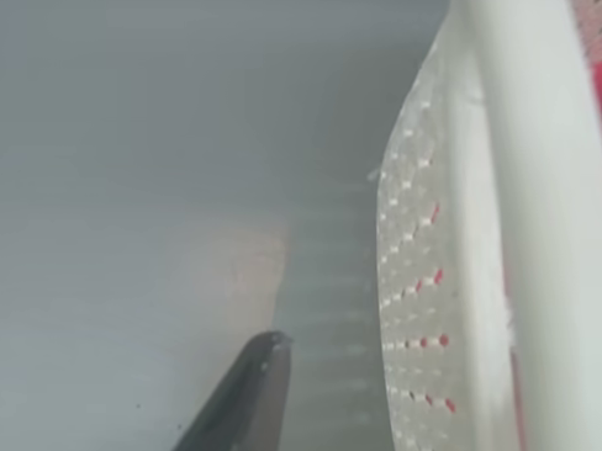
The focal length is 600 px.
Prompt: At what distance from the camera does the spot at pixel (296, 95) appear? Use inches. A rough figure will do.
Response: Maybe 9 in.

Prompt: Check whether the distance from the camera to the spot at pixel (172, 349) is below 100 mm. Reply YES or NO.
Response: NO

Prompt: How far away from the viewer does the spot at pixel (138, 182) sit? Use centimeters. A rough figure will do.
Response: That's 21 cm.

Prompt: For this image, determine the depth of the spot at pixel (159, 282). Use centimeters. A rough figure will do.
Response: The spot at pixel (159, 282) sits about 20 cm away.

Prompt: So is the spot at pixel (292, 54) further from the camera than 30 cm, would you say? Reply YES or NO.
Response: NO

